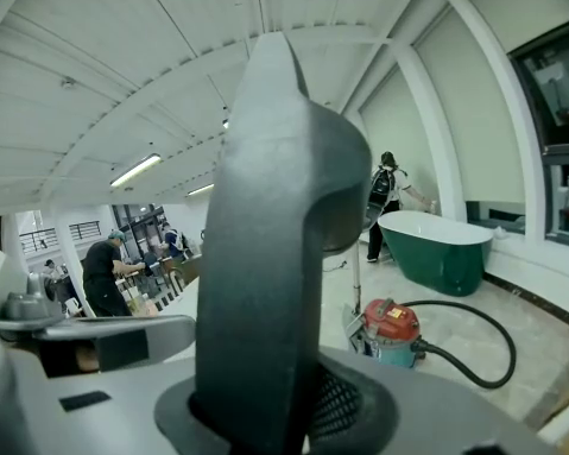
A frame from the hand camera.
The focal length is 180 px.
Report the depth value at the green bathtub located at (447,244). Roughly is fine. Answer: It's roughly 115 centimetres from the lens.
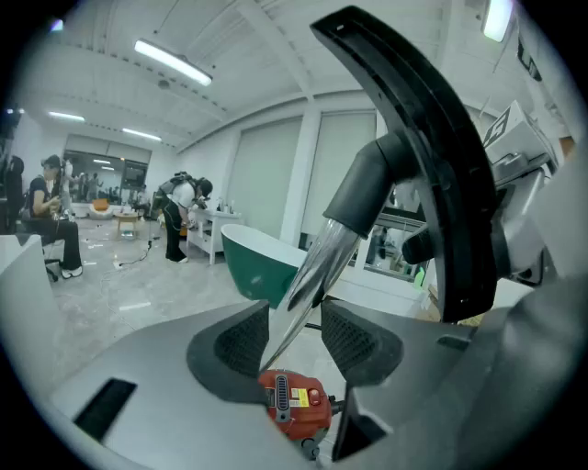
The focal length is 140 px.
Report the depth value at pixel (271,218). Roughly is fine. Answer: It's roughly 213 centimetres from the lens.
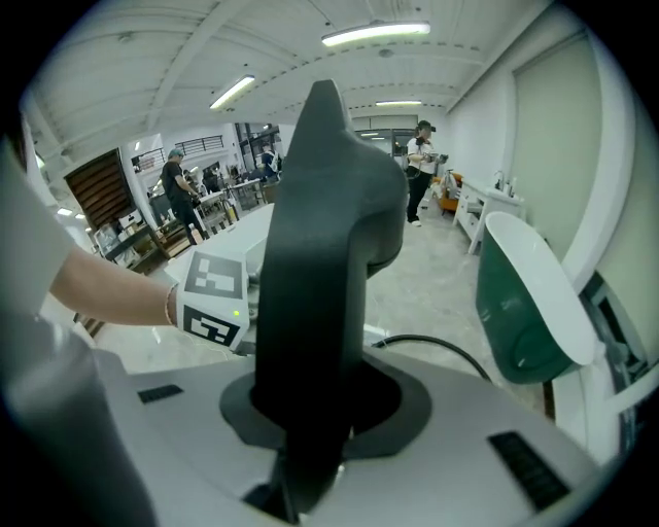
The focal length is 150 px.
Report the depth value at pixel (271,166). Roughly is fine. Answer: It's roughly 314 centimetres from the lens.
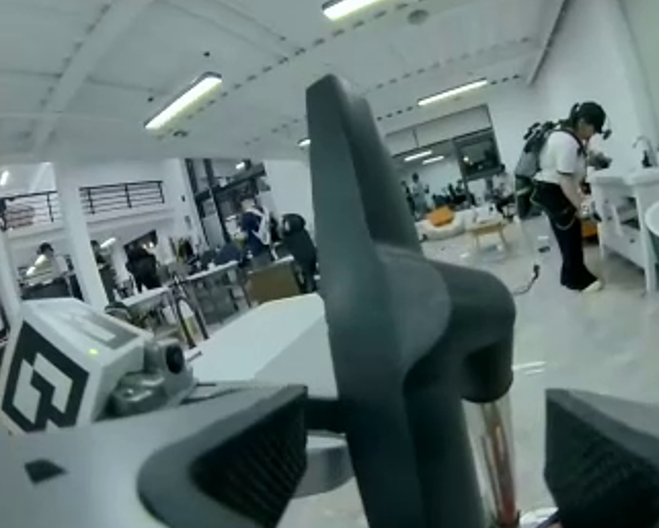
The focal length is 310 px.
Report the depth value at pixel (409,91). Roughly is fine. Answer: It's roughly 420 centimetres from the lens.
